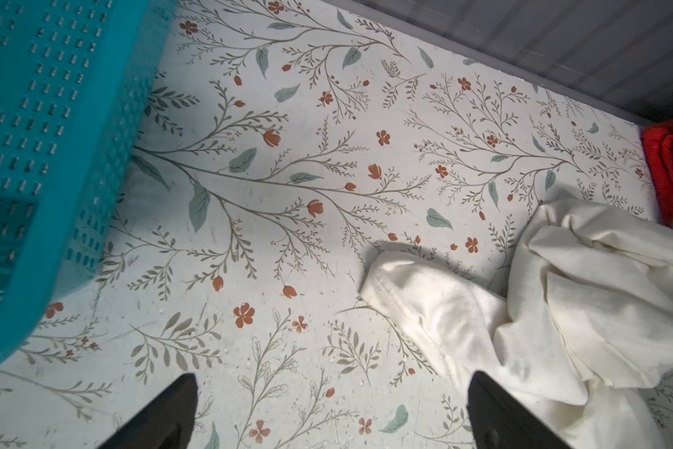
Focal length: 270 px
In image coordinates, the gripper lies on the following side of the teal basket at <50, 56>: right.
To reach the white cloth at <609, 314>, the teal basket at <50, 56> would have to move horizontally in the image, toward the right.
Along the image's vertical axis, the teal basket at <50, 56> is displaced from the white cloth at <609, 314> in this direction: up.
